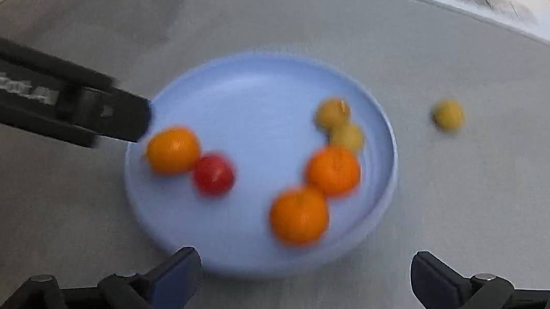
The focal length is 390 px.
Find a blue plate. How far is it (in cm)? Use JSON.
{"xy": [248, 108], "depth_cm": 30.9}
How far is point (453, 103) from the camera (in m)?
0.309
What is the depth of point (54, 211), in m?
0.253
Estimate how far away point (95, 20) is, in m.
0.289
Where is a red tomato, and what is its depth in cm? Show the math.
Location: (213, 175)
Opposite edges: (214, 153), (214, 196)
Span in the image = 196 - 153 = 43 px
Physical span ≈ 2.9 cm
Depth = focal length · physical span / span in the image = 390 · 2.9 / 43 = 26.3 cm
